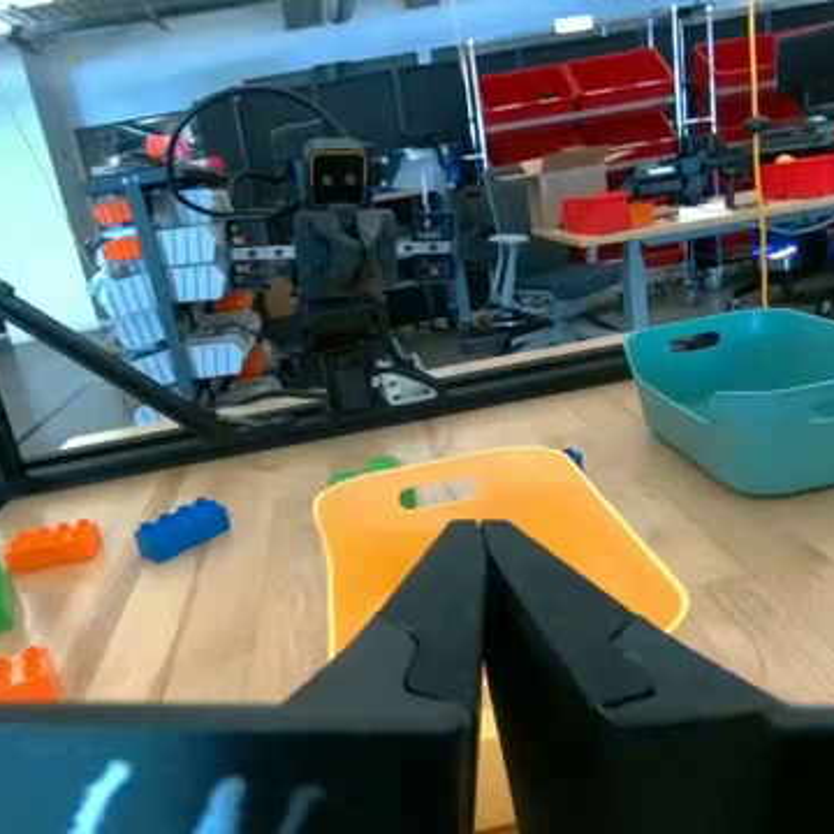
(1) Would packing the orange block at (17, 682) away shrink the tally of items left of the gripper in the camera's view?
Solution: Yes
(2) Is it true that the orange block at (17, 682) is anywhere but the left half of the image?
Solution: No
